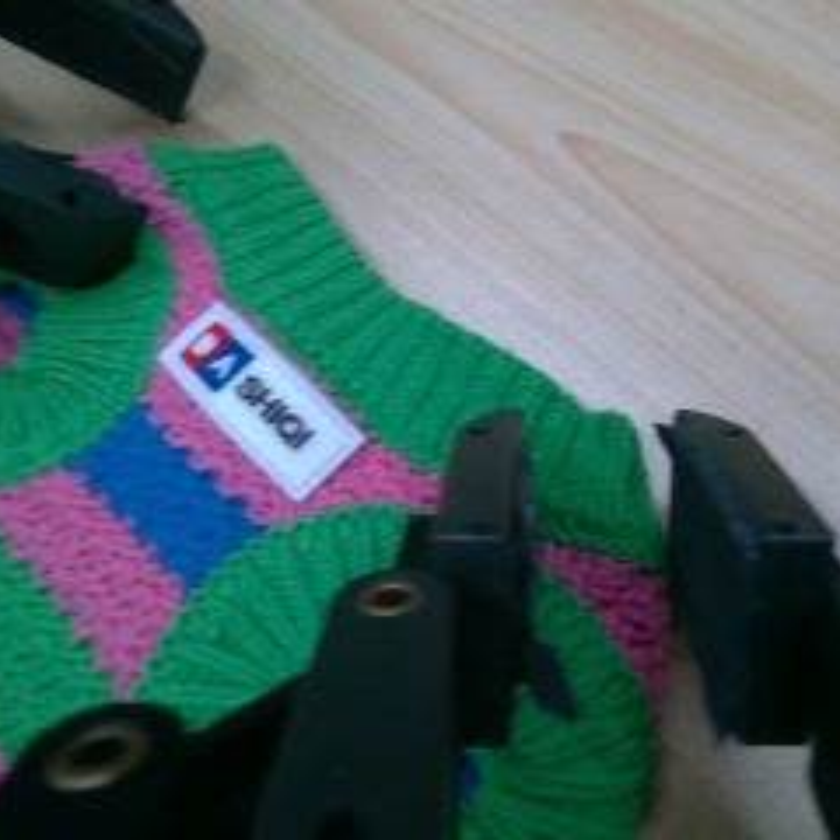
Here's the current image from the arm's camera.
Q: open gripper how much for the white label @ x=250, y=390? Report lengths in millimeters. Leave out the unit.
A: 13
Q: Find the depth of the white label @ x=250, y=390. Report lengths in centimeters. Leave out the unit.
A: 10.6
